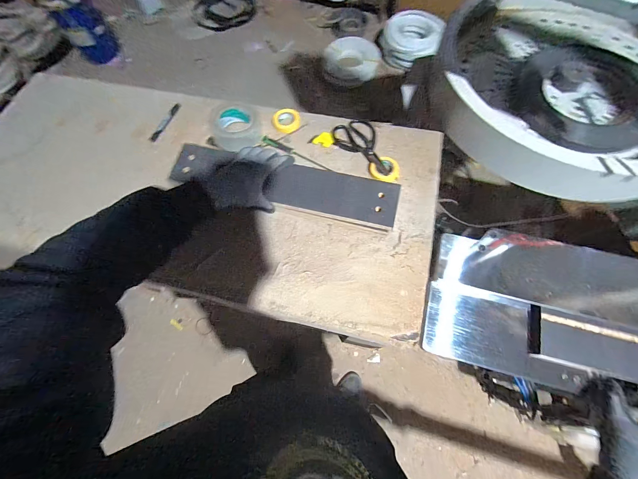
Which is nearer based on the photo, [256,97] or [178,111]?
[178,111]

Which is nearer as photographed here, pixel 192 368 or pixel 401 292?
pixel 401 292

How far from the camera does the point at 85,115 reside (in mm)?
737

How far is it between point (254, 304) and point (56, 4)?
2.44 m

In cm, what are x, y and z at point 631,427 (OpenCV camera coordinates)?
(46.9, 28.2, 42.2)

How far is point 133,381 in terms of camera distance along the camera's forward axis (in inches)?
51.71

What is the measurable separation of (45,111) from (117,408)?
1.23 metres

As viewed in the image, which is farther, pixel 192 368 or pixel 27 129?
pixel 192 368

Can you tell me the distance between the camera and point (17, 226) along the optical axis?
0.66m

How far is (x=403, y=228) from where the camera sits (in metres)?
0.60

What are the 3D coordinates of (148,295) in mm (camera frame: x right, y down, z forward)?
(-849, 279, 1397)

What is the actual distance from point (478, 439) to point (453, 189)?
1.15 metres

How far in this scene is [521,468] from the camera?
1.20m

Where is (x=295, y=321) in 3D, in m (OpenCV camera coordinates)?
(-0.047, 0.162, 0.555)

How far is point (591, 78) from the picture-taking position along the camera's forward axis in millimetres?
678

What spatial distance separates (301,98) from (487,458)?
7.571ft

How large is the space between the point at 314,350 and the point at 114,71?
85.79 inches

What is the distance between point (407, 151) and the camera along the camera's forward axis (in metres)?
0.66

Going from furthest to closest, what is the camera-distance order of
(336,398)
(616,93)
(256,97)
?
(256,97) → (336,398) → (616,93)

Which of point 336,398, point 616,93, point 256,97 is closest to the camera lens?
point 616,93

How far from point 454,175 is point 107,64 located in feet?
7.48

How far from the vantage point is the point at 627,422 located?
42.7cm

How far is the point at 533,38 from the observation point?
75.1 centimetres
